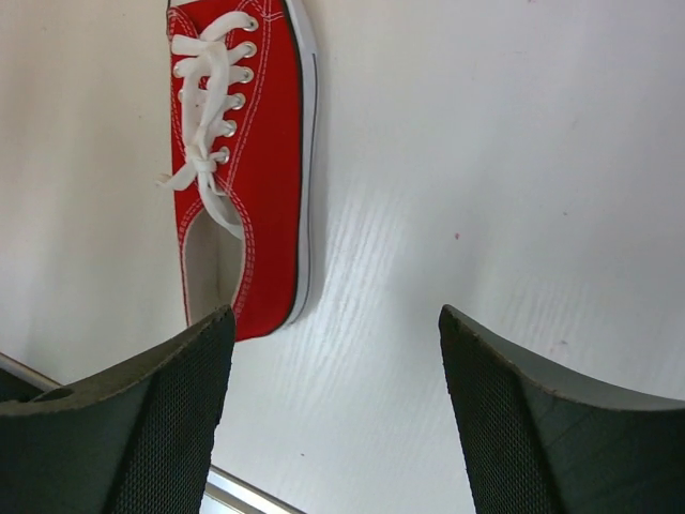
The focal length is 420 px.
1. From the jaws, how far left or right is the red sneaker?
1. 0.050m right
2. 0.050m left
2
2. What is the distance between the camera and the red sneaker?
1. 0.106m
2. 0.492m
3. 0.228m
3
